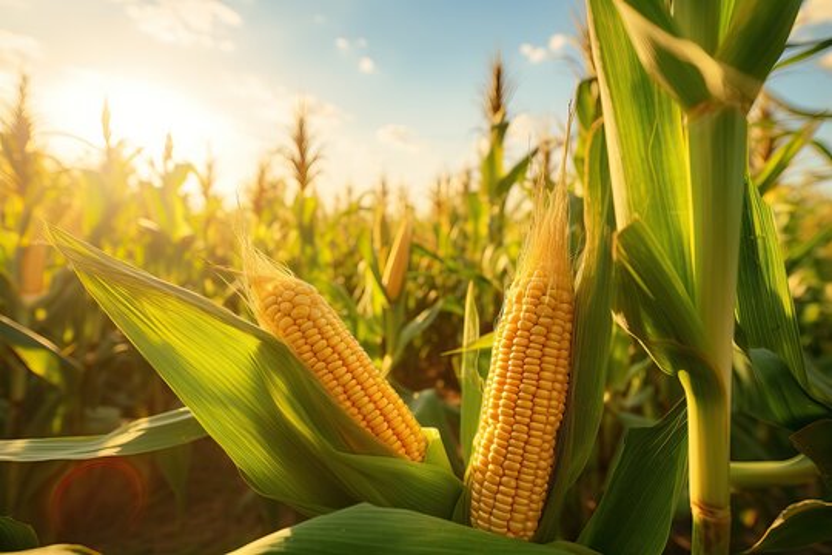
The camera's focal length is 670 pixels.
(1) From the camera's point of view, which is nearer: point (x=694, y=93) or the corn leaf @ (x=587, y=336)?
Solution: point (x=694, y=93)
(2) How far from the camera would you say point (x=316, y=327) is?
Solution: 397 mm
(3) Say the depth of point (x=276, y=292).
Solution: 408 mm
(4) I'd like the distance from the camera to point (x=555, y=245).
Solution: 391 mm
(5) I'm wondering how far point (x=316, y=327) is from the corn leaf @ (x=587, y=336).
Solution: 156 mm
